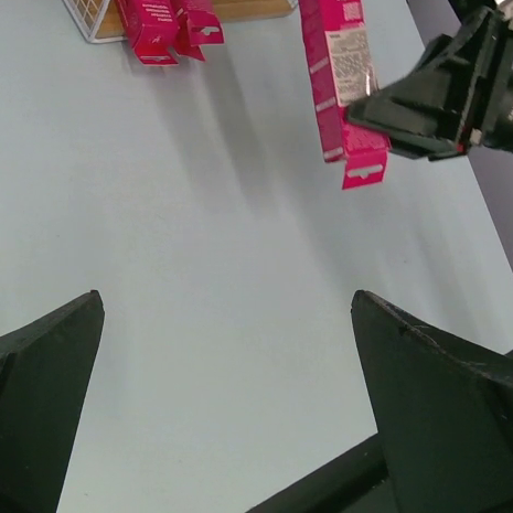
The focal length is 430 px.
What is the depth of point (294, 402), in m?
0.404
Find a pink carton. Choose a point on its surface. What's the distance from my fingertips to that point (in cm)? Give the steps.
Where the fingertips would meet: at (225, 302), depth ≈ 14.9 cm
Pink carton: at (341, 68), depth ≈ 31.3 cm
Forward = object depth − fingertip depth = 31.3 − 14.9 = 16.4 cm
Right of the fingertips ≈ 8.2 cm
Down from the fingertips ≈ -15.1 cm
Straight-line distance = √(forward² + right² + down²) = √(16.4² + 8.2² + (-15.1)²) = 23.8 cm
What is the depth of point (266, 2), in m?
0.532
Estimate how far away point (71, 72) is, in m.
0.377
